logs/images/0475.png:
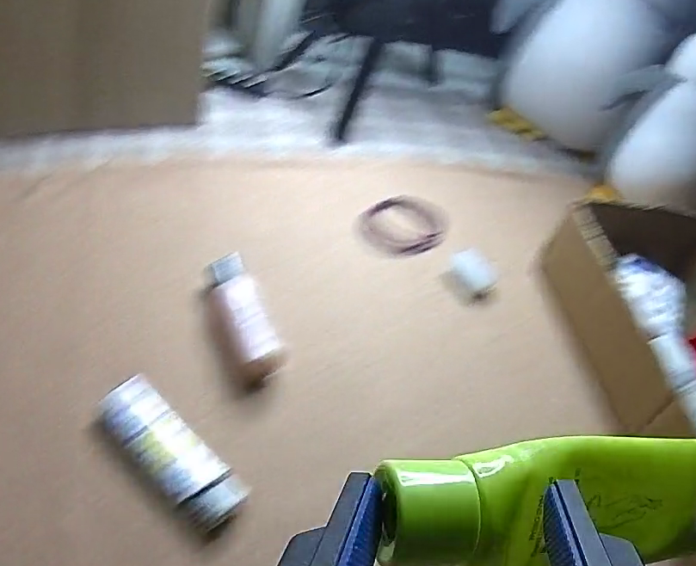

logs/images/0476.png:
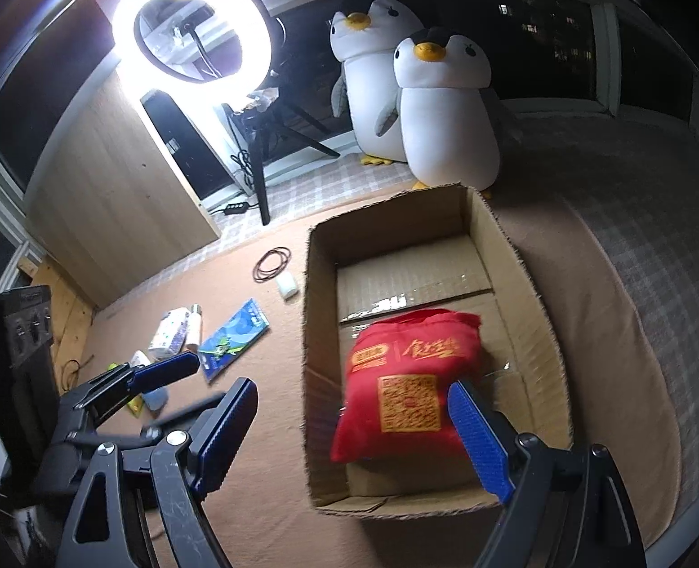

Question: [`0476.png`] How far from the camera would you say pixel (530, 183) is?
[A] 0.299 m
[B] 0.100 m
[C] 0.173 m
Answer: [A] 0.299 m

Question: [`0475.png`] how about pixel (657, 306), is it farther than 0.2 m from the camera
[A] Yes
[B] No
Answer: [A] Yes

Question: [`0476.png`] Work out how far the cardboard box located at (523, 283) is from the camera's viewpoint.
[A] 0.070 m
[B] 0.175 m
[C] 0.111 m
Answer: [B] 0.175 m

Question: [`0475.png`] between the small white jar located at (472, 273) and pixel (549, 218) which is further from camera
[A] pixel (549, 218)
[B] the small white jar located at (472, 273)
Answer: [A] pixel (549, 218)

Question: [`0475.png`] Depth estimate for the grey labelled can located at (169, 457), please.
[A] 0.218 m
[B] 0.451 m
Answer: [A] 0.218 m

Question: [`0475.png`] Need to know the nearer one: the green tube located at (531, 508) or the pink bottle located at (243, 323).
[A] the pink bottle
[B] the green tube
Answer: [B] the green tube

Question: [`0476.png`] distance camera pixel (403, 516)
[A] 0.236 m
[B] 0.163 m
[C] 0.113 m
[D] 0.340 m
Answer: [C] 0.113 m

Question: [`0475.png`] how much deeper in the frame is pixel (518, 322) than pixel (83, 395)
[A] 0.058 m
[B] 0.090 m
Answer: [B] 0.090 m

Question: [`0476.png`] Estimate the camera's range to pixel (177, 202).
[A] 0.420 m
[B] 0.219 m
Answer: [A] 0.420 m

